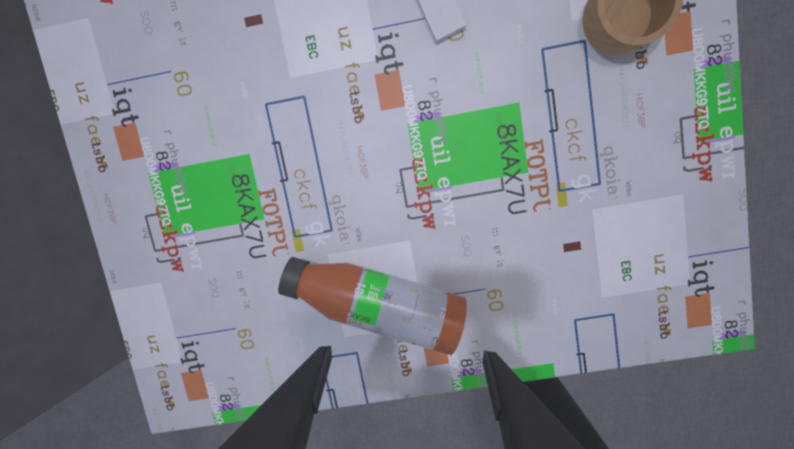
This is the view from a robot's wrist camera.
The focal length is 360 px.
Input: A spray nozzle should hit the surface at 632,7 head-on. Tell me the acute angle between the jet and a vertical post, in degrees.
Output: 0°
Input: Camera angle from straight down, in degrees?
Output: 8°
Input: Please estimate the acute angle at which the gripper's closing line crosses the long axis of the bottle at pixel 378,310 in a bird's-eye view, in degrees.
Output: 15°
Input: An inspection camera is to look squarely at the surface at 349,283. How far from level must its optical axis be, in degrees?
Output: 51°
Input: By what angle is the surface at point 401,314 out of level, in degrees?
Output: 11°
